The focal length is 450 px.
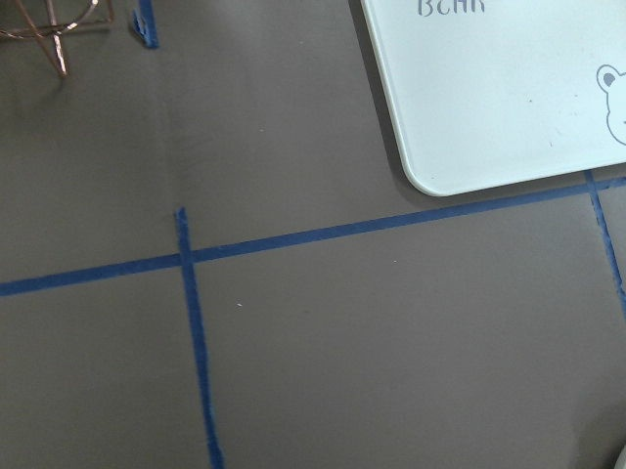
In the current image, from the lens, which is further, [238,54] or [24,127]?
[238,54]

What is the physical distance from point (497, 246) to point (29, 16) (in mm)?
434

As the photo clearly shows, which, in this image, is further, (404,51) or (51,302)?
(404,51)

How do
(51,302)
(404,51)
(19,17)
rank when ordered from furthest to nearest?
(404,51), (19,17), (51,302)

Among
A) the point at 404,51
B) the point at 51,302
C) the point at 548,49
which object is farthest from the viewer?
the point at 548,49

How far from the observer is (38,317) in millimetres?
315

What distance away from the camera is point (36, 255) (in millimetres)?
322

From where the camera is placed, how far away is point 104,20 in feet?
1.188

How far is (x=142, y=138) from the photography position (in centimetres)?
35.5

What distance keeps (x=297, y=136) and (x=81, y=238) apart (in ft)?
0.614

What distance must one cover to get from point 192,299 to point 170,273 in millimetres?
26

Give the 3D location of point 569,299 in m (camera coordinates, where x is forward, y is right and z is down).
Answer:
(0.432, 0.243, 0.059)

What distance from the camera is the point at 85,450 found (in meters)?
0.309

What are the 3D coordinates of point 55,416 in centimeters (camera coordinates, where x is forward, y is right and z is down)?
(30.8, -17.5, 12.2)

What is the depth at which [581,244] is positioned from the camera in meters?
0.446

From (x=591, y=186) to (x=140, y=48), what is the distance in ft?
1.453

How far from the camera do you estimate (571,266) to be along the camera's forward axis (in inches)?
17.27

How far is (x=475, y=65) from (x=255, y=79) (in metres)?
0.218

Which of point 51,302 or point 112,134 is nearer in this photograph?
point 51,302

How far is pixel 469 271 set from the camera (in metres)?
0.409

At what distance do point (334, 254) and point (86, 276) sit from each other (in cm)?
18.8

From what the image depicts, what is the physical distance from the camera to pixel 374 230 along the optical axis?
0.392 metres

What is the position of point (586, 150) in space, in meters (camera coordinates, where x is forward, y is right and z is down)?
(0.461, 0.277, -0.088)
